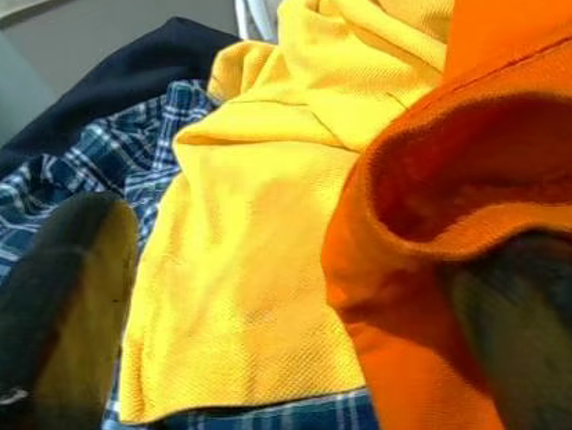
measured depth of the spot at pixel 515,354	7.8 cm
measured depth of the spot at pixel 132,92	26.5 cm
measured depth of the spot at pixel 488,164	9.2 cm
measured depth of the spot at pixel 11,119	31.9 cm
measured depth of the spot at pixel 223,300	16.3 cm
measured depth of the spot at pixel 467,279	8.8 cm
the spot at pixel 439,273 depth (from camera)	9.8 cm
